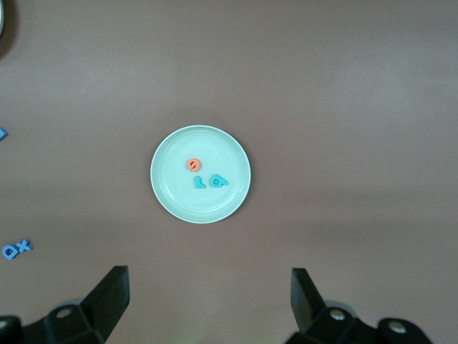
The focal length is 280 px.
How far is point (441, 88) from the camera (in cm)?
53.2
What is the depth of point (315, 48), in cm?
52.5
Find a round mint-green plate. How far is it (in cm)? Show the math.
Position in the image: (222, 155)
Opposite edges: (150, 174), (250, 174)
Span in the image = 250 - 150 = 100 px
Physical span ≈ 19.7 cm
Depth = focal length · physical span / span in the image = 280 · 19.7 / 100 = 55.2 cm
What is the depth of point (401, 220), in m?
0.577
